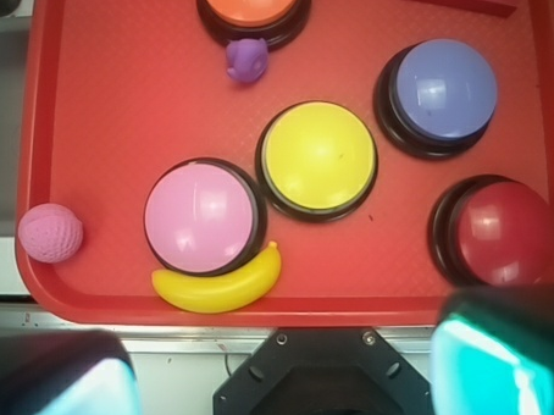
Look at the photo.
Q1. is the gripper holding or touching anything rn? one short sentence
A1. The gripper doesn't appear to be holding anything.

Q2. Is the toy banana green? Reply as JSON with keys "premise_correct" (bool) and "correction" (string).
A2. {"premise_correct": false, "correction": "The toy banana is yellow, not green."}

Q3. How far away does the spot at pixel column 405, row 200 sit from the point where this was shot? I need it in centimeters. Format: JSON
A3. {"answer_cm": 29}

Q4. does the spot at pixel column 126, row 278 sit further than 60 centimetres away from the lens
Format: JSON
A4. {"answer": false}

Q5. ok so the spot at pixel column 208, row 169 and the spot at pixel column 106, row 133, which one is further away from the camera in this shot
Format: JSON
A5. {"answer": "spot at pixel column 106, row 133"}

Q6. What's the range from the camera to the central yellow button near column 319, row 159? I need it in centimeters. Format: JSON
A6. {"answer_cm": 26}

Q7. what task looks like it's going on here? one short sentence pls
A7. It looks like a tabletop manipulation setup with buttons and small toys on a tray, but the exact task isn't clear from this frame.

